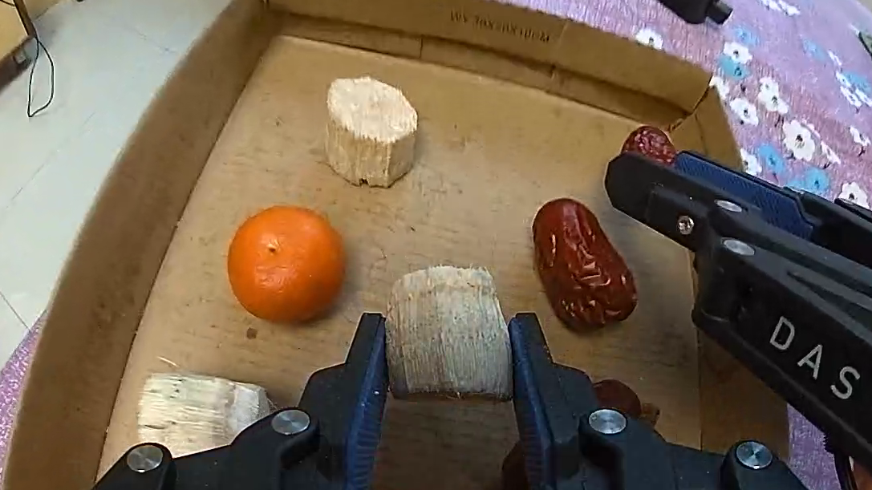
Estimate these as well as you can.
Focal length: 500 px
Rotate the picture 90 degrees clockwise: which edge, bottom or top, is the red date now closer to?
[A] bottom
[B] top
[A] bottom
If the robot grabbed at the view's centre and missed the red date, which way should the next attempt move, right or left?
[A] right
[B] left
[A] right
